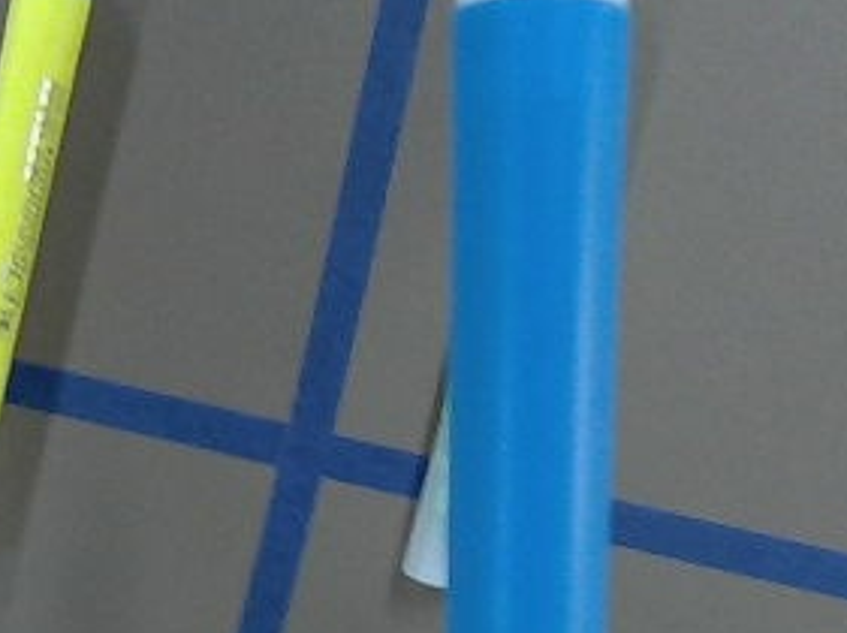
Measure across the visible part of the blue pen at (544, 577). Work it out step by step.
Real span ≈ 1.2 cm
Endpoints: (453, 576), (607, 578)
Span in the image = sqrt((607 - 453)^2 + (578 - 576)^2) = 154 px
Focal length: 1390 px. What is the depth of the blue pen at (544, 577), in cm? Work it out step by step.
Distance = focal length * real span / span in the image = 1390 * 1.2 / 154 = 10.8 cm
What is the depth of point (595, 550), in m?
0.111
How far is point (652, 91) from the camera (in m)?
0.293
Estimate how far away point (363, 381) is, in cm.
30.2
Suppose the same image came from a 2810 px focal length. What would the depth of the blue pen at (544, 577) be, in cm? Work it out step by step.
Distance = focal length * real span / span in the image = 2810 * 1.2 / 154 = 21.9 cm
